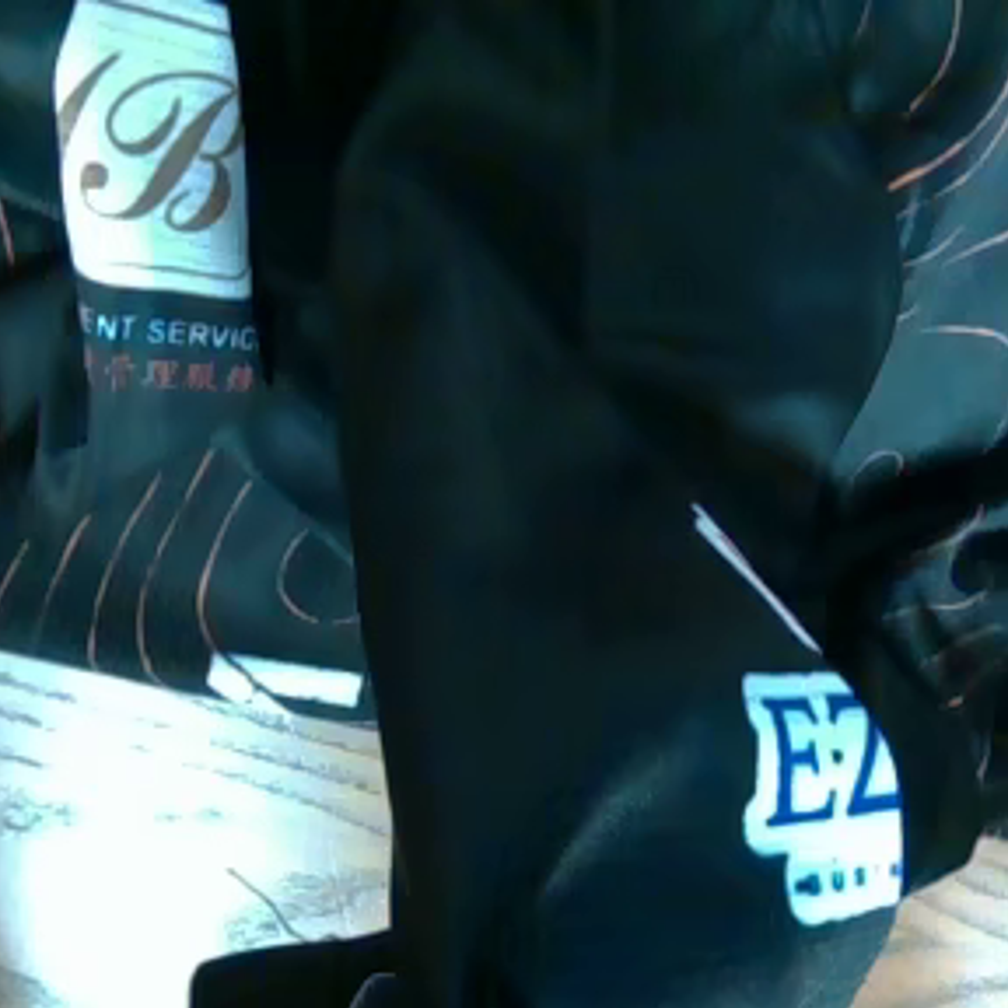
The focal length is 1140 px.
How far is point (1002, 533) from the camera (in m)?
0.260
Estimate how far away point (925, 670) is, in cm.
27.4
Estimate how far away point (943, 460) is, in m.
0.244
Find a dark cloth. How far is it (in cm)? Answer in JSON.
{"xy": [904, 502], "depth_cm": 24.7}
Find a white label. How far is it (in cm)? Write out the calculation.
Pixel: (148, 64)
Opposite edges: (66, 152), (244, 145)
Apparent size = √((244 - 66)² + (152 - 145)²) = 178 px
Actual size ≈ 2.4 cm
Distance = focal length · actual size / apparent size = 1140 · 2.4 / 178 = 15.4 cm
